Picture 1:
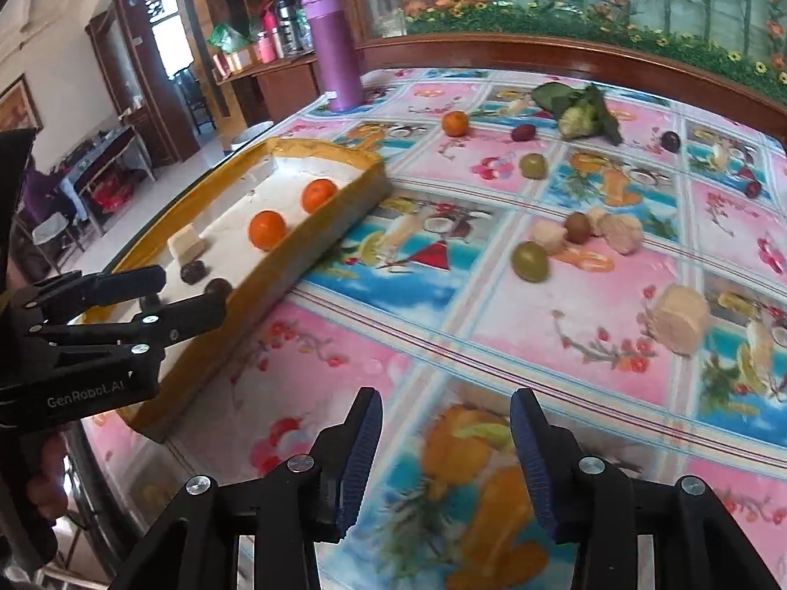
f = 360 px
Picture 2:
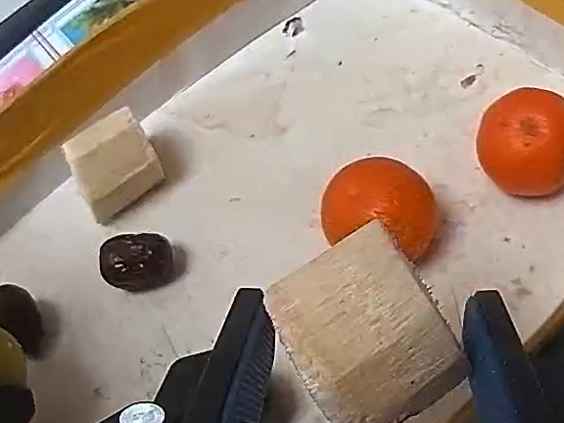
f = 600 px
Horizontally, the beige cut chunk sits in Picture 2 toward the right.
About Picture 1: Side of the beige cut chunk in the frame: right.
